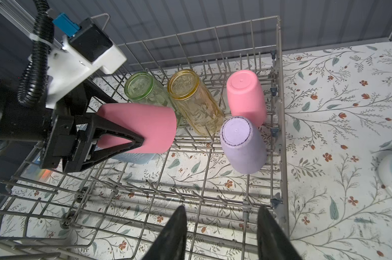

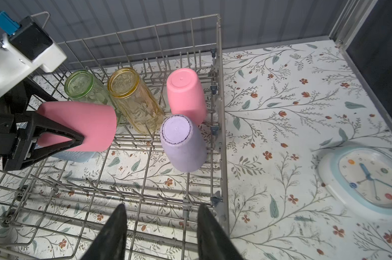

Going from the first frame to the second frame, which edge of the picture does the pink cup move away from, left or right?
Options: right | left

right

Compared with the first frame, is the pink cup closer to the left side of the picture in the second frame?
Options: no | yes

yes

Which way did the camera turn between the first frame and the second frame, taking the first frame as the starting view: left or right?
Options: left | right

right

